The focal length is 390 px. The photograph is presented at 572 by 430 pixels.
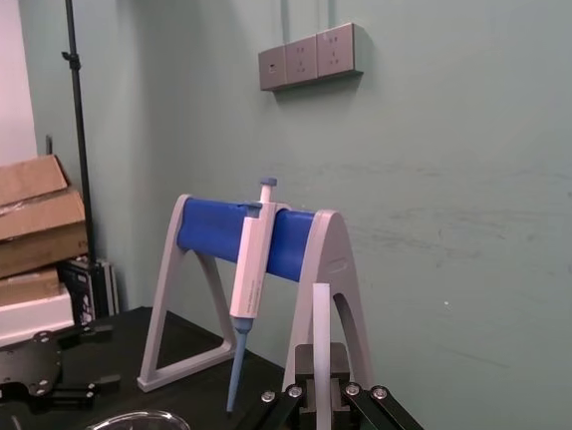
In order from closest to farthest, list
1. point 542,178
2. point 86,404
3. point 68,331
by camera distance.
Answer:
point 86,404
point 68,331
point 542,178

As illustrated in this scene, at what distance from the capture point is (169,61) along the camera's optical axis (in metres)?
1.220

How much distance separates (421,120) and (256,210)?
1.387ft

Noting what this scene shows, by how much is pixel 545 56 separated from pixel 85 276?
5.460 ft

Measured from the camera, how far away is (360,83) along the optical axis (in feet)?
2.496

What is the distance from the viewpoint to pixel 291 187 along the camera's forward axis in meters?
0.922

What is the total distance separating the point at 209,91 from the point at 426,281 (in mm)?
767

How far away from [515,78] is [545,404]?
507 mm

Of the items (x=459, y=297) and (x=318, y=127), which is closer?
(x=459, y=297)

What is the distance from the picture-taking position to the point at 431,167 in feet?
2.235

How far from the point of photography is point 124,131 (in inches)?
58.96

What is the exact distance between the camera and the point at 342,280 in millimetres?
382

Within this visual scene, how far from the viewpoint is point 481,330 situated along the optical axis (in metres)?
0.654

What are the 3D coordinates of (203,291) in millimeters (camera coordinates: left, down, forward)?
(263, 246, 1266)

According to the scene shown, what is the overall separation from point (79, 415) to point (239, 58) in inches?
32.65

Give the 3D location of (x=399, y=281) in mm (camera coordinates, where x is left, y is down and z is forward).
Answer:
(-219, 129, 752)

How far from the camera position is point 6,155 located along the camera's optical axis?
2237 mm

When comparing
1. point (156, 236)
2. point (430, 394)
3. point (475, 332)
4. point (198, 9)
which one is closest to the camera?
point (475, 332)

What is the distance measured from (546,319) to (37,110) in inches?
100.04

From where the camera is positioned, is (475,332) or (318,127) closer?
(475,332)

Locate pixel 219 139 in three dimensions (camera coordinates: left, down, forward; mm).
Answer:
(183, -210, 1091)

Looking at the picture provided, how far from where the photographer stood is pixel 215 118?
42.96 inches

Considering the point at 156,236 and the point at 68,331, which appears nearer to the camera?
the point at 68,331
